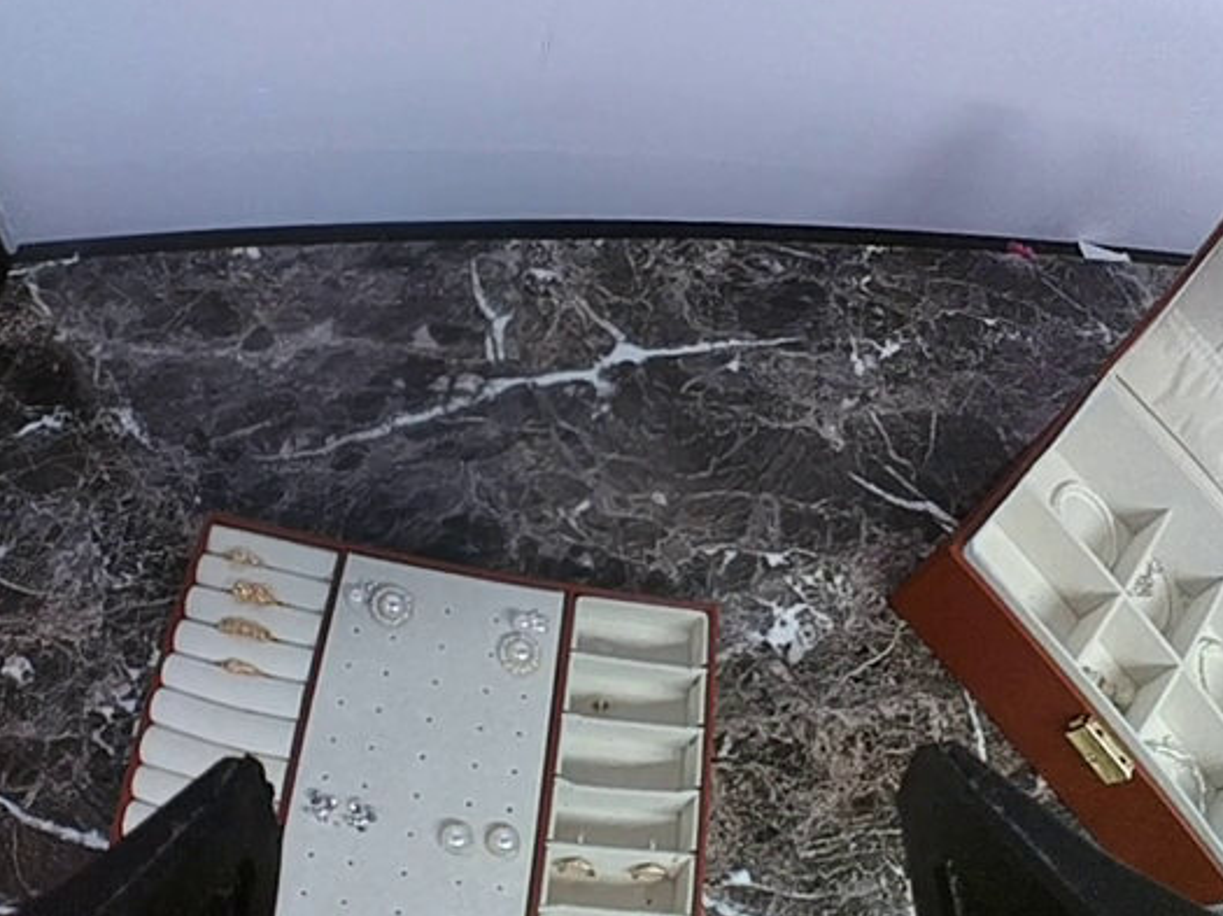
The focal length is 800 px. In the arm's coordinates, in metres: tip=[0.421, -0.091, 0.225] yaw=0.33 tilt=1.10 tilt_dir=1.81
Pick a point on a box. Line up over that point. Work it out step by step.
Box: at (483, 744)
Where the gripper would land: (496, 877)
Gap right in the image ~ -0.005 m
Gap up in the image ~ 0.049 m
Image right, in the arm's axes = (cos(yaw), sin(yaw)) = (cos(0.33), sin(0.33)) = (0.946, 0.324)
Image up, in the arm's axes = (-sin(yaw), cos(yaw)) = (-0.324, 0.946)
Move = gap right * image right + gap up * image up = -0.005 * (0.946, 0.324) + 0.049 * (-0.324, 0.946) = (-0.021, 0.045) m
Target = tip + move = (0.421, -0.091) + (-0.021, 0.045) = (0.400, -0.046) m
Distance to move = sqrt((-0.021)**2 + 0.045**2) = 0.050 m
Lined up before moving (within 0.02 m)? 0.050 >= 0.02, so no
